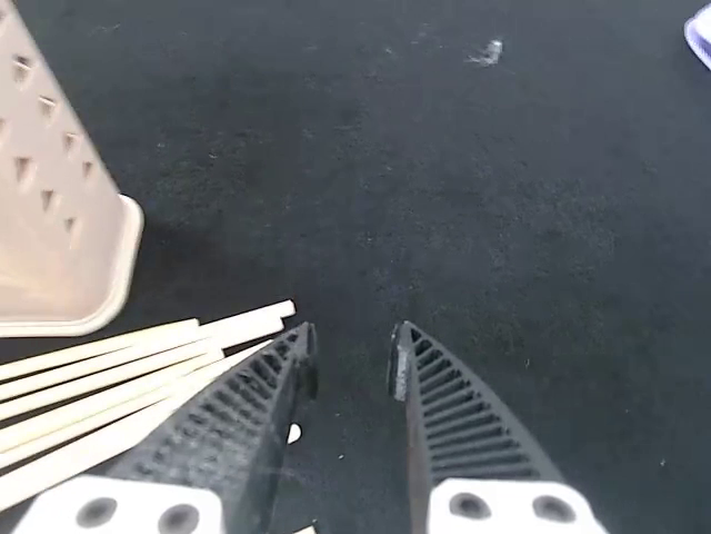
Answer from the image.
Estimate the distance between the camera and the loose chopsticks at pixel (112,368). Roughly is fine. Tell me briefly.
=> The loose chopsticks at pixel (112,368) sit about 21 centimeters away.
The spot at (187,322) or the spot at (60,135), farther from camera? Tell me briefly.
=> That would be the spot at (187,322).
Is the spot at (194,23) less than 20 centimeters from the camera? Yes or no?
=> no
